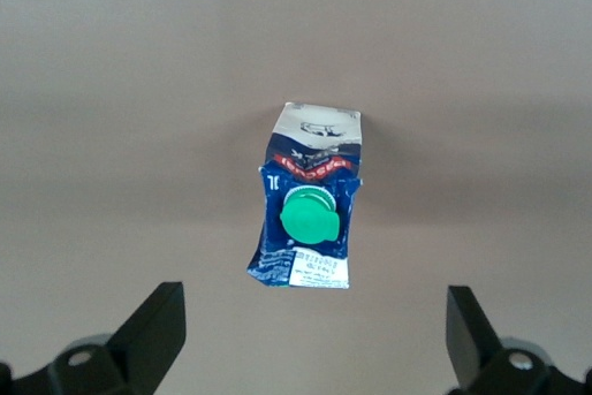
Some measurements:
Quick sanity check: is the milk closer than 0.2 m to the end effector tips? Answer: Yes
